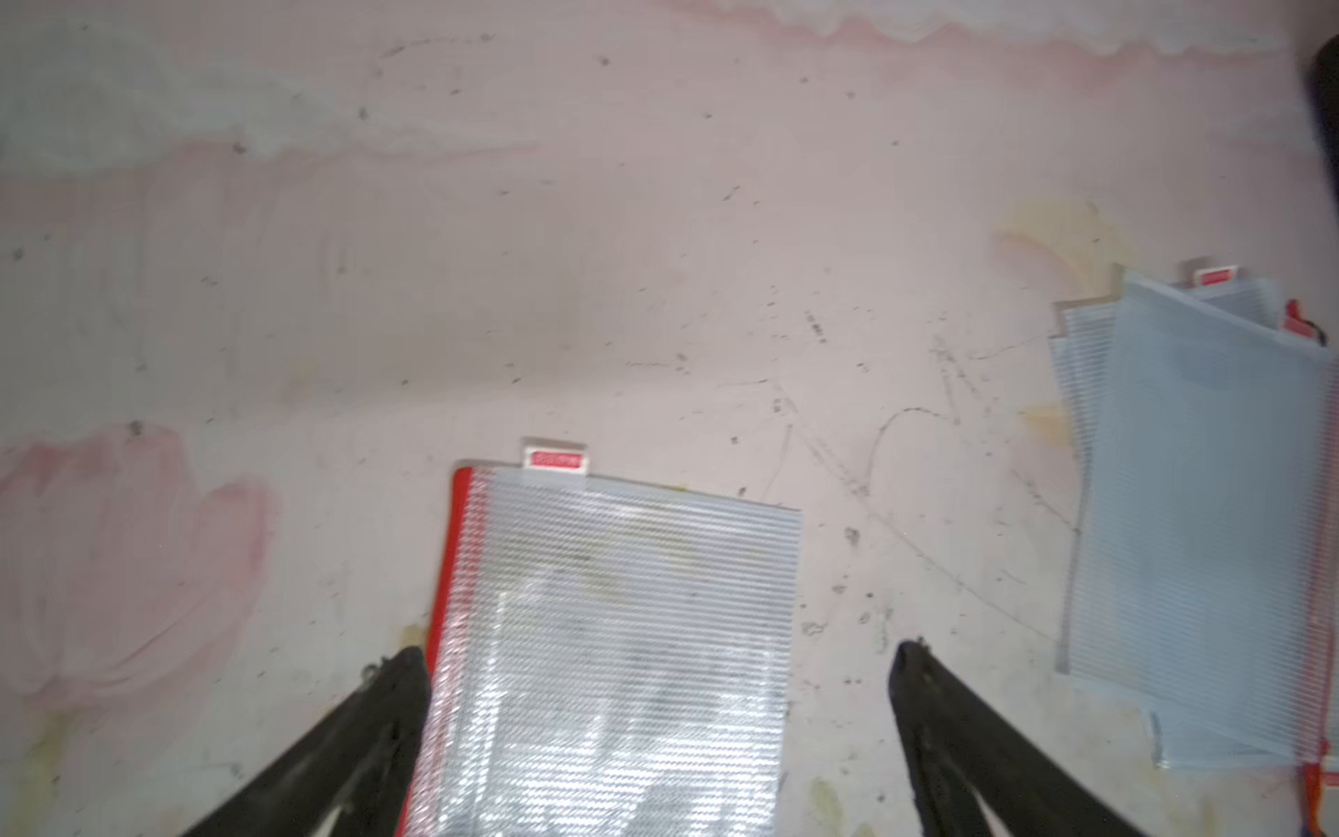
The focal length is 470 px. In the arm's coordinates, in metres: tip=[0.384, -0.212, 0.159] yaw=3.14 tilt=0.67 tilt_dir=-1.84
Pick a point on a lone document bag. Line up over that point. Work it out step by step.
Lone document bag: pixel (616, 615)
Spot straight below the gripper: (604, 571)
Gap right in the image ≈ 0.006 m
Gap up in the image ≈ -0.020 m
Image right, in the arm's axes = (cos(yaw), sin(yaw)) = (cos(3.14), sin(3.14)) = (-1.000, 0.002)
Image up, in the arm's axes = (-sin(yaw), cos(yaw)) = (-0.002, -1.000)
Move = gap right × image right + gap up × image up = 0.006 × (-1.000, 0.002) + (-0.020) × (-0.002, -1.000) = (-0.006, 0.020) m
Goal = tip + move = (0.384, -0.212) + (-0.006, 0.020) = (0.378, -0.192) m
Distance to move = √((-0.006)² + 0.020²) = 0.021 m
Lined up to begin with (within 0.02 m)? 0.021 ≥ 0.02, so no
